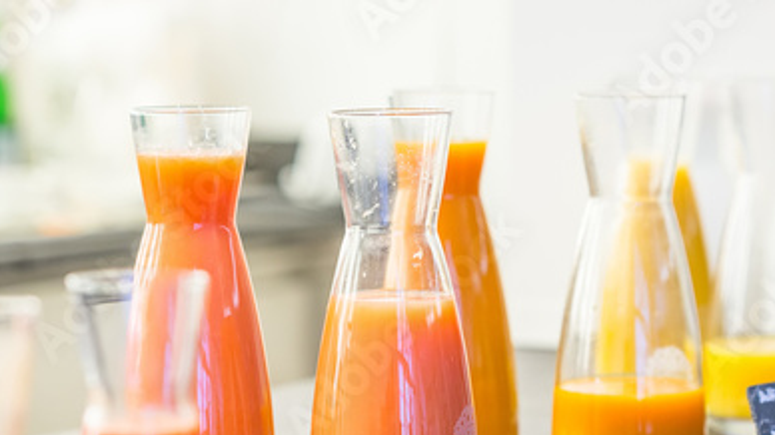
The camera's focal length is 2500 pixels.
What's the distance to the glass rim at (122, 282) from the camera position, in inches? 48.4 inches
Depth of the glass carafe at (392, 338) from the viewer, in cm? 148.2 centimetres
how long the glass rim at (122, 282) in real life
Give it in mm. 71 millimetres
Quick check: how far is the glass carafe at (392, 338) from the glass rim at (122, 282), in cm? 28.4 centimetres
